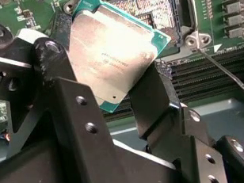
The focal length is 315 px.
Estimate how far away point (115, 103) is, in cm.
15.8
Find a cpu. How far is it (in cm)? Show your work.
Pixel: (111, 51)
Edge pixels: (72, 21), (140, 75)
Apparent size = sqrt((140 - 72)**2 + (75 - 21)**2) = 87 px
True size ~ 4.1 cm
Depth = focal length * true size / apparent size = 315 * 4.1 / 87 = 14.8 cm
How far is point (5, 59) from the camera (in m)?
0.110
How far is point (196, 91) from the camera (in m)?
0.271
